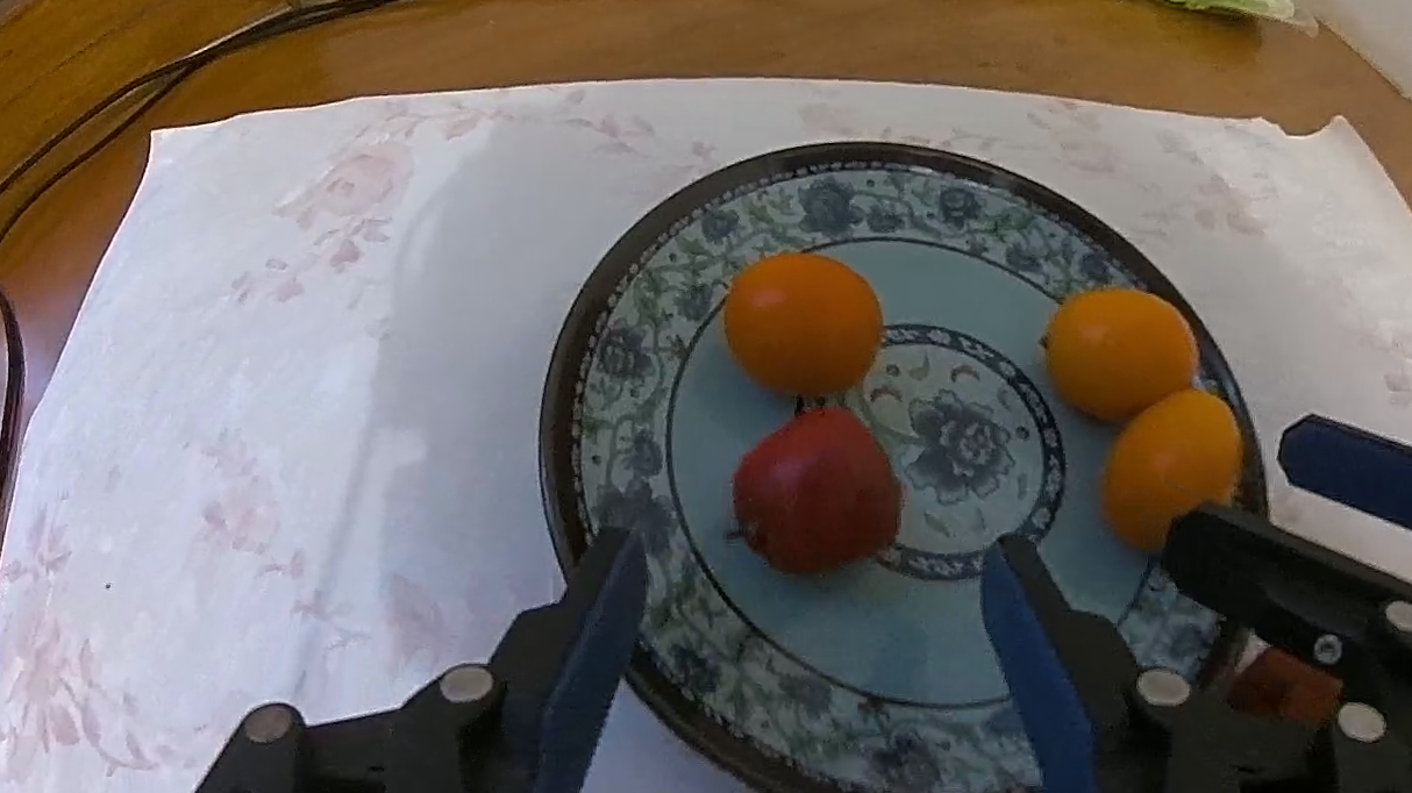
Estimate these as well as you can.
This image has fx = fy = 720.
In a copy of this image mirrored left-to-right, is the round orange seen at (x=1177, y=451) to the right or left of the red apple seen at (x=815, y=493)? left
Suppose a bug flipped the camera feed horizontally. Would the round orange seen at (x=1177, y=451) then show up to the left or right of the red apple? left
